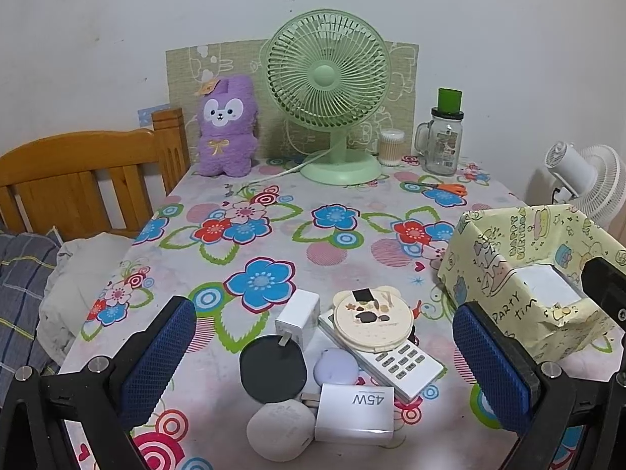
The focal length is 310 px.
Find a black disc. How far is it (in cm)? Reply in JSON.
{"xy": [272, 370], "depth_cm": 23.0}
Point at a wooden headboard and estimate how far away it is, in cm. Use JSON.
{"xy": [65, 193], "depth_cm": 67.6}
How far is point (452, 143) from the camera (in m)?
0.61
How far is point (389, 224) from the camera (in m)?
0.47
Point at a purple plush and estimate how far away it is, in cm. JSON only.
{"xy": [228, 111], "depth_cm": 60.1}
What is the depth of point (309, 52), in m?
0.45
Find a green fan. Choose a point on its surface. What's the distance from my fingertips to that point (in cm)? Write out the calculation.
Where the fingertips would meet: at (321, 291), depth ~ 13.1 cm
Green fan: at (328, 72), depth ~ 45.6 cm
Ahead = object depth - fingertip depth = 45.6 - 13.1 = 32.5 cm
Right of the fingertips ~ 1.0 cm
Down from the fingertips ~ -25.2 cm
Total distance = sqrt(ahead**2 + right**2 + down**2) = sqrt(32.5**2 + 1.0**2 + (-25.2)**2) = 41.1 cm
